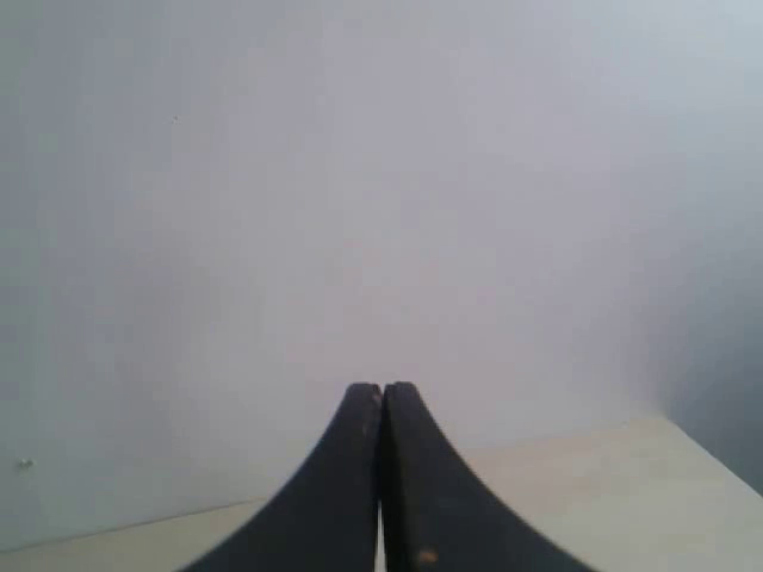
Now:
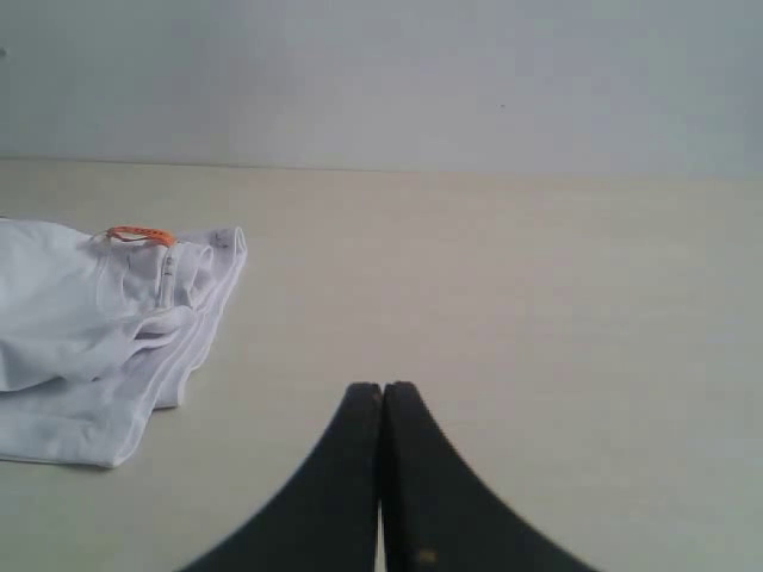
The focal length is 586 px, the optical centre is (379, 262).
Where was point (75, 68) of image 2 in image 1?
[88, 462]
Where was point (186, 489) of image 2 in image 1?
out of view
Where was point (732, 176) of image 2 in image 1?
[615, 423]
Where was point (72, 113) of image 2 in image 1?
[86, 498]
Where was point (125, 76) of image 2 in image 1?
[130, 459]
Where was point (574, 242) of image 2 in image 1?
hidden
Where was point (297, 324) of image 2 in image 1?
out of view
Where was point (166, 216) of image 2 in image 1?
out of view
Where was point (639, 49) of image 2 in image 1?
[510, 356]
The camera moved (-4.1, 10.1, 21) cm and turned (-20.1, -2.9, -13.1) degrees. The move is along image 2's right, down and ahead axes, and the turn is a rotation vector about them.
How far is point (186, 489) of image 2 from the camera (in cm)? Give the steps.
Same point in image 1: out of view, so can't triangulate
Depth ≈ 31.2 cm
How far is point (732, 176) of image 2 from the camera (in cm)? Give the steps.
Same point in image 1: (615, 423)
Lens distortion: small
Corrected for the turn = (615, 423) rotated by (20.1, 2.9, 13.1) degrees = (619, 267)
Parallax in x = 619 - 732 = -113 px
Pixels from centre = 619 - 379 = 240 px
Depth = (focal length * move right - pixels from centre * move ahead) / parallax = (586 * (-4.1) - 240 * 21) / (-113) = (-2402.6 - 5040) / (-113) = -7442.6 / (-113) = 65.9 cm
